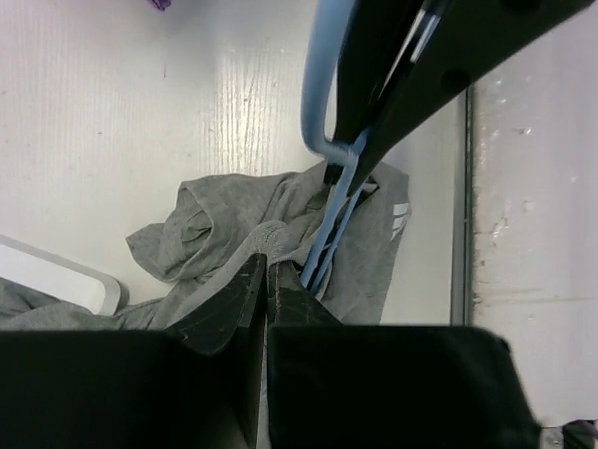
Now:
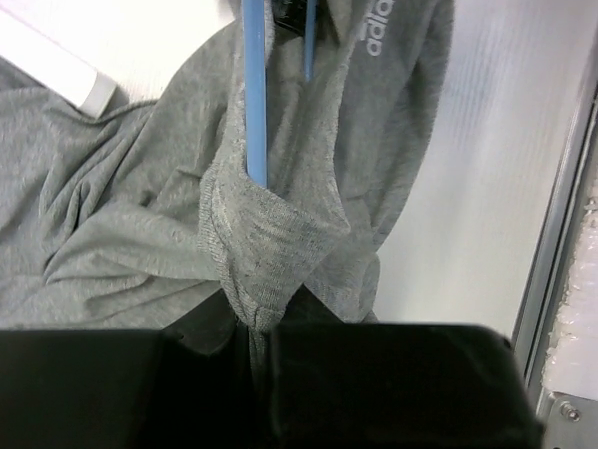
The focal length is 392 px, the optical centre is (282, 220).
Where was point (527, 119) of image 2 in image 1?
[425, 248]
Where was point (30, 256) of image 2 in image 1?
hidden
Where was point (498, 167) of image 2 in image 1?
[413, 285]
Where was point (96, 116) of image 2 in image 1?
[111, 314]
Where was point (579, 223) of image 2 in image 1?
[473, 312]
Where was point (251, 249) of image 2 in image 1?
moved
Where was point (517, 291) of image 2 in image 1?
hidden
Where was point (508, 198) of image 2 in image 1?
[424, 304]
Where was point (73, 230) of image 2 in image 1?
hidden
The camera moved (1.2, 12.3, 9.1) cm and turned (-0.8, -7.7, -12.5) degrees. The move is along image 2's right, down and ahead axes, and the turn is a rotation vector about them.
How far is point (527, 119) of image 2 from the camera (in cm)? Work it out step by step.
Match in image 1: (425, 248)
Lens distortion: small
Without the rotation = (425, 248) rotated by (0.8, 7.7, 12.5) degrees = (478, 282)
Shift in y = 282 - 119 = 163 px
Pixels from centre = 282 - 220 = 62 px
Depth = (focal length · move down - pixels from centre · move ahead) / shift = (392 · 12.3 - 62 · 9.1) / 163 = (4821.6 - 564.2) / 163 = 4257.4 / 163 = 26.1 cm
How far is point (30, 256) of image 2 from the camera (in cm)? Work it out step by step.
Match in image 1: hidden, so can't triangulate
Depth by eye ≈ 29.1 cm
